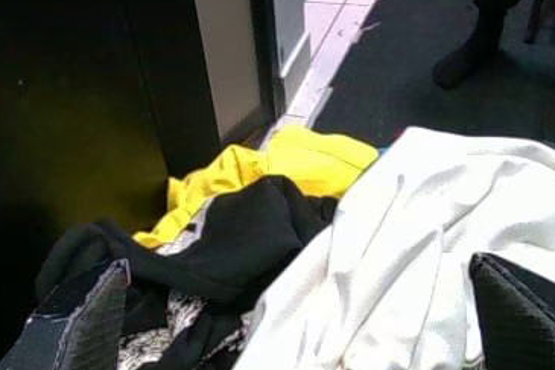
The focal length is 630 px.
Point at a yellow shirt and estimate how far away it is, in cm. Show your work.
Position in the image: (321, 163)
Opposite edges: (168, 201), (369, 146)
Apparent size = √((369 - 168)² + (201 - 146)²) = 208 px
Real size ≈ 14.9 cm
Distance from the camera = focal length × real size / apparent size = 630 × 14.9 / 208 = 45.1 cm
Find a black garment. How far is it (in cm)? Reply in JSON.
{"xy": [257, 226], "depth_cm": 30.5}
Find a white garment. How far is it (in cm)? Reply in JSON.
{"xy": [362, 346], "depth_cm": 26.6}
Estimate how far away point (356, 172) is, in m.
0.40
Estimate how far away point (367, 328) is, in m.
0.27
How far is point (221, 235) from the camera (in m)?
0.32
